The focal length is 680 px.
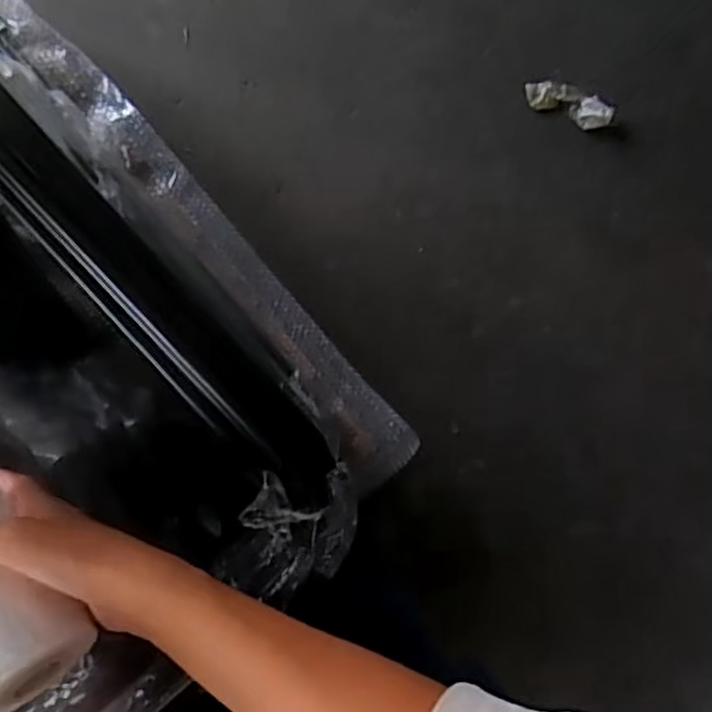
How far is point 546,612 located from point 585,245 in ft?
2.36

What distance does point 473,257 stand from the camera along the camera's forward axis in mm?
1269

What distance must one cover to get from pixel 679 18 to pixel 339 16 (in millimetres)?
614

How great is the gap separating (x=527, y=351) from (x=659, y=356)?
0.25 metres

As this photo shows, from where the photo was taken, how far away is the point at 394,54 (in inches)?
49.08

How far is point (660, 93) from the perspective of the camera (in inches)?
50.03

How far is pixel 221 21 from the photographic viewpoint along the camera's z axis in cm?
124.0

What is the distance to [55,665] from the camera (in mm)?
354

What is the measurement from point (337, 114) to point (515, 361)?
0.57 metres

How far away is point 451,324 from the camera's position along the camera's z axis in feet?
4.11

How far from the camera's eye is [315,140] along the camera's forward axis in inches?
48.92

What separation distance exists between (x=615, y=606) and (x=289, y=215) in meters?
0.97

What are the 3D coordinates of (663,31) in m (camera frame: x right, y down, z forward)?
(0.562, -0.593, 1.241)

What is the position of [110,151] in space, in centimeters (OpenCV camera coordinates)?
(-37.8, -31.4, 104.4)

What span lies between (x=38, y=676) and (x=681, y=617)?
1.29 meters

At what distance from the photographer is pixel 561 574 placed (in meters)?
1.34

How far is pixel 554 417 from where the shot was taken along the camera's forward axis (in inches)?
52.45

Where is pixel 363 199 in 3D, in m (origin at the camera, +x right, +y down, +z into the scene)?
(0.013, -0.282, 1.226)
